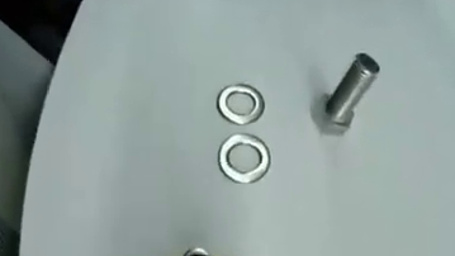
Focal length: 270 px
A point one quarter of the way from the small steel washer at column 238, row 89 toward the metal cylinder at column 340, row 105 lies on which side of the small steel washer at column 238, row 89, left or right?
Right.
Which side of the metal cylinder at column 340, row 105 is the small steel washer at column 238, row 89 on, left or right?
Left.
